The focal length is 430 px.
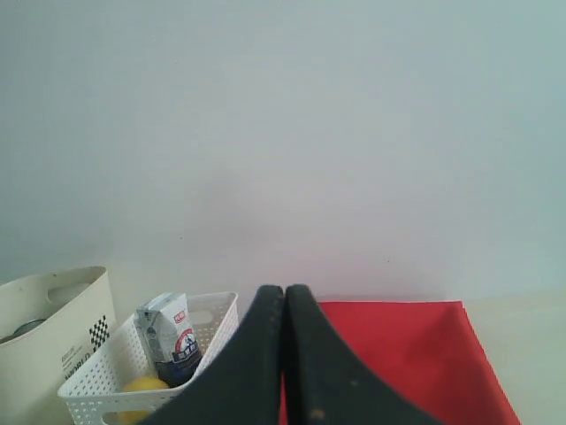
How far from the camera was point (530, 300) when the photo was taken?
614mm

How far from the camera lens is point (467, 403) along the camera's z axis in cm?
42.9

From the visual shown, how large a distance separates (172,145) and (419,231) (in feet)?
1.222

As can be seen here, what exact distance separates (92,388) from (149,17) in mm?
460

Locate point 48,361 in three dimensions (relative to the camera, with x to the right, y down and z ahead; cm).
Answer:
(-25.9, 18.5, 48.9)

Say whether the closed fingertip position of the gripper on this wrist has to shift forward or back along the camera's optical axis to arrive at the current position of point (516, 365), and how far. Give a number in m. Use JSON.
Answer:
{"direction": "forward", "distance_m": 0.367}

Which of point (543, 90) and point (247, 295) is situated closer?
point (543, 90)

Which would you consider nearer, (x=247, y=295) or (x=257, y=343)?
(x=257, y=343)

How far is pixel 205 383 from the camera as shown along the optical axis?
71 mm

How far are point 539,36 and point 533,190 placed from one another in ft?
0.648

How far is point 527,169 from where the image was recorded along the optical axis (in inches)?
23.16

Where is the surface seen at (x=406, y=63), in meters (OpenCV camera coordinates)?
(0.162, -0.171, 0.569)

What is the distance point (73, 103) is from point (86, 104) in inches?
0.70

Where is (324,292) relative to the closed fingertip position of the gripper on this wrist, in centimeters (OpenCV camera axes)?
(6.3, 11.2, 53.6)

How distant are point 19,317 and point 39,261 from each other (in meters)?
0.086

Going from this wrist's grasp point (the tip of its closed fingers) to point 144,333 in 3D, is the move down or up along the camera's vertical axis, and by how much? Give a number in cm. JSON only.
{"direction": "down", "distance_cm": 12.6}

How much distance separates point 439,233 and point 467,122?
0.514 feet

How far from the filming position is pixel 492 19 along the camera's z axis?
0.546 meters

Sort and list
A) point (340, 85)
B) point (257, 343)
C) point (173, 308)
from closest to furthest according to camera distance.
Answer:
point (257, 343)
point (173, 308)
point (340, 85)

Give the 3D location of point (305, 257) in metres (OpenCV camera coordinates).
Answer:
(0.036, 0.092, 0.646)

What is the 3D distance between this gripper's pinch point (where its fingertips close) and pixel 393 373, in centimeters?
42.9

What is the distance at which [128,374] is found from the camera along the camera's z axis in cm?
56.4

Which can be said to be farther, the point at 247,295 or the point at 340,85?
the point at 247,295

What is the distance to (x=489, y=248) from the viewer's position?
619mm

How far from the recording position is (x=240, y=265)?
0.658 metres

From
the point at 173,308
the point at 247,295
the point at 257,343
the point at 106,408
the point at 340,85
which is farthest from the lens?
the point at 247,295

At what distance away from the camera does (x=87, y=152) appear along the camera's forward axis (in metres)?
0.634
